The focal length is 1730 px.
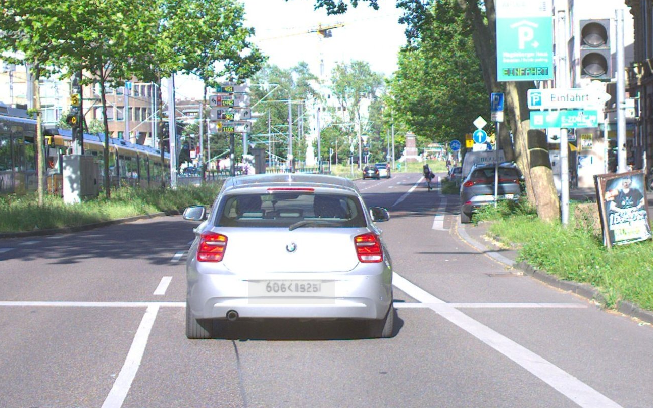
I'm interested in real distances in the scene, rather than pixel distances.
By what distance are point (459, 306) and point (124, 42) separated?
32664 millimetres

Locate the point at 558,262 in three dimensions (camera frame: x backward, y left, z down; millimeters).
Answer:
(-22436, -3021, 763)

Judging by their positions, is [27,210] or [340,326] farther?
[27,210]

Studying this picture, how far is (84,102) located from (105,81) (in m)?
4.25

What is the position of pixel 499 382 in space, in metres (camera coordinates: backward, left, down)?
(-12.13, -1.21, 1.25)

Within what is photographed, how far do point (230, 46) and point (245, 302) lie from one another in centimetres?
5539

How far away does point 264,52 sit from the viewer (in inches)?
2736

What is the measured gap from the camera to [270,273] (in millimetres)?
13719

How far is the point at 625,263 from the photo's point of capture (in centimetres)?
2007

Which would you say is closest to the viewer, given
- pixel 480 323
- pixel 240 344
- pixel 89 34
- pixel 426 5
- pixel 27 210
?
pixel 240 344

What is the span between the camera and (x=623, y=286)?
18.7m

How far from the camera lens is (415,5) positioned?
230ft

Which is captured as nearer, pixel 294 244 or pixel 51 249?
pixel 294 244

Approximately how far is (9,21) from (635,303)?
29046 millimetres

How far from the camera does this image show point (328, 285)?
13.7 metres

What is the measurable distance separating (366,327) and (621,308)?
4420 millimetres

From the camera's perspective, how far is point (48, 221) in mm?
37038

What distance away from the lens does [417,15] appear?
7097cm

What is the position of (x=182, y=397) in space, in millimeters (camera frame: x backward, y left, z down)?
(-11497, 954, 1270)

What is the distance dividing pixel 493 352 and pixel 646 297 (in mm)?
3906

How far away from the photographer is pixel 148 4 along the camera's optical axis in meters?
50.5

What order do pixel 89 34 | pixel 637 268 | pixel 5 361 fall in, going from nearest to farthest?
1. pixel 5 361
2. pixel 637 268
3. pixel 89 34

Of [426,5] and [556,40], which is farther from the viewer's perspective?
[426,5]
